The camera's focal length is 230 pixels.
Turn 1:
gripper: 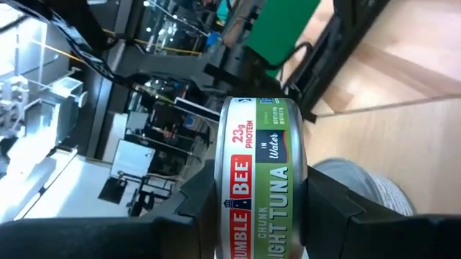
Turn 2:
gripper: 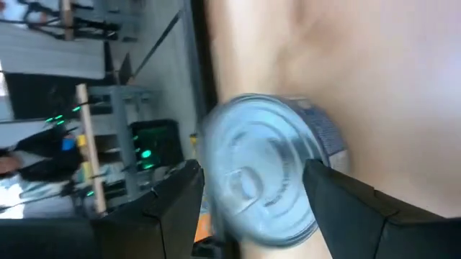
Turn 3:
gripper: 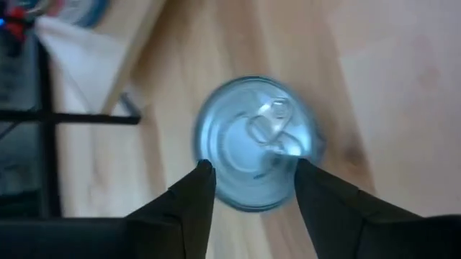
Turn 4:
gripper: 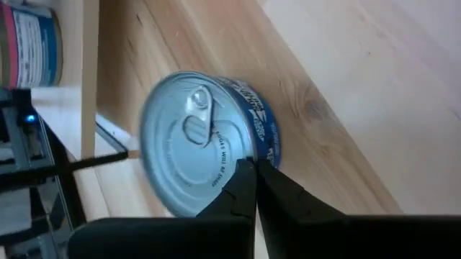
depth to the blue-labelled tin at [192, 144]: 0.130 m
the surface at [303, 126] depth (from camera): 0.110 m
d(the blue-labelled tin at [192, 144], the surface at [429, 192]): 0.106 m
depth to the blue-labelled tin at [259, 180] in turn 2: 0.127 m
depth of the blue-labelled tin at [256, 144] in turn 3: 0.126 m
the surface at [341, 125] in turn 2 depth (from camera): 0.111 m
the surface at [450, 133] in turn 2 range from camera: 0.081 m
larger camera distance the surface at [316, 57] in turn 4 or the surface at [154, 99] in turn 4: the surface at [154, 99] in turn 4
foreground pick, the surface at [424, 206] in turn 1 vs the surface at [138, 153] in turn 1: the surface at [424, 206] in turn 1
